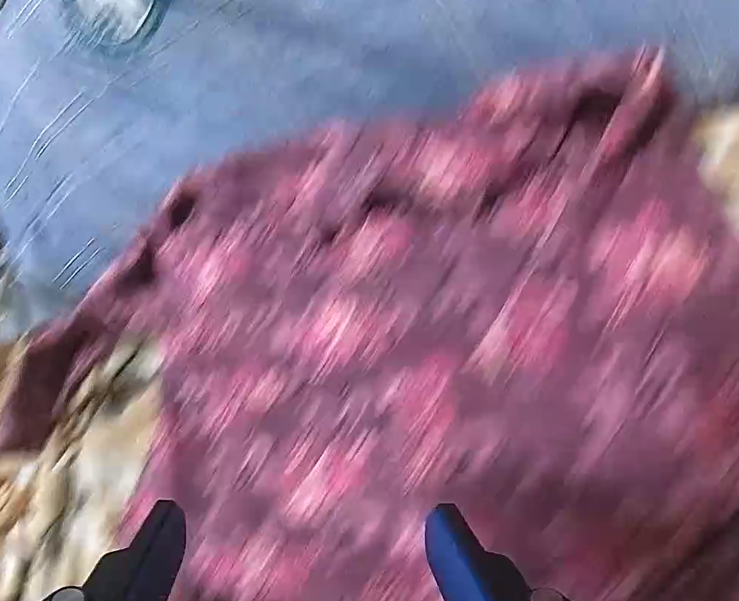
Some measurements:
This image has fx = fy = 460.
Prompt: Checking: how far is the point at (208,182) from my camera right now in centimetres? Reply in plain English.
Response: The point at (208,182) has a depth from the camera of 40.5 cm.

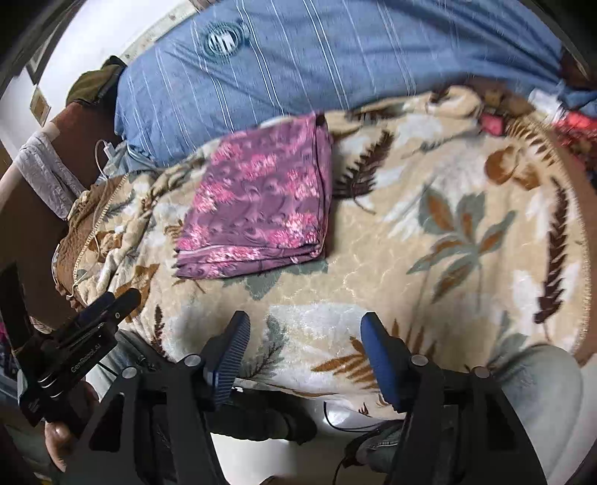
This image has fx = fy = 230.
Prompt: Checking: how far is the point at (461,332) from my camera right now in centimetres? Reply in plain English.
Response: The point at (461,332) has a depth from the camera of 18.2 cm.

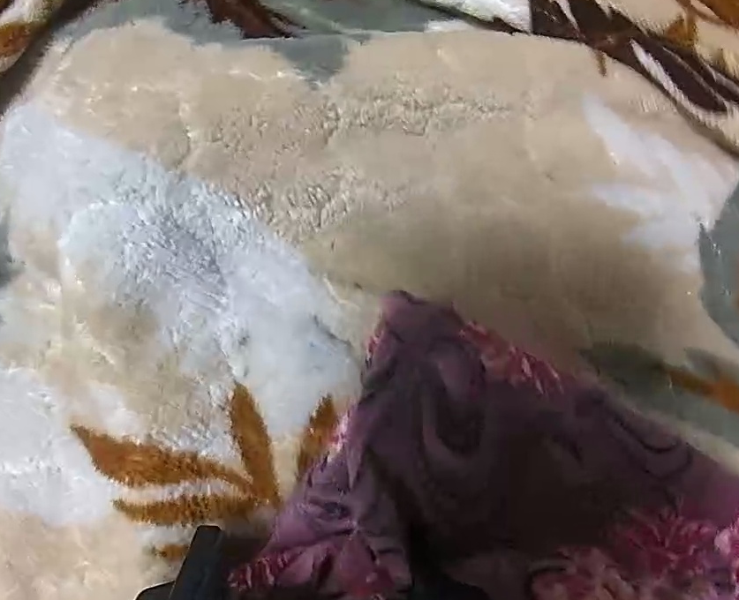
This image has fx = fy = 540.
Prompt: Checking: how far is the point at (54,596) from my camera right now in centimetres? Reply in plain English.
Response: The point at (54,596) has a depth from the camera of 10.1 cm.

